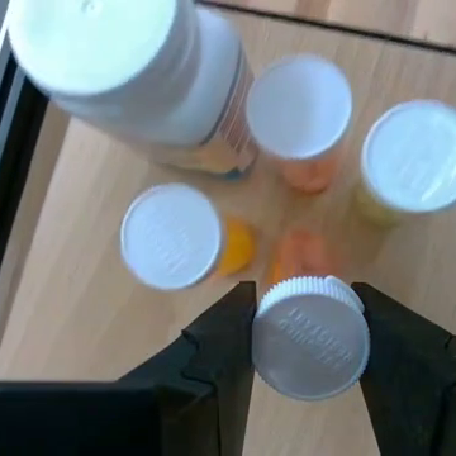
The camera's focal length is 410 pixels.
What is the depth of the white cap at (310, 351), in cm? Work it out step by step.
Physical size ≈ 2.6 cm
Edge pixels: (310, 278), (310, 399)
Size in the image = 399 - 278 = 121 px
Depth = focal length * physical size / size in the image = 410 * 2.6 / 121 = 8.8 cm
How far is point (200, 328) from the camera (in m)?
0.075
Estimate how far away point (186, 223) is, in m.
0.098
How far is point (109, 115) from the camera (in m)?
0.094
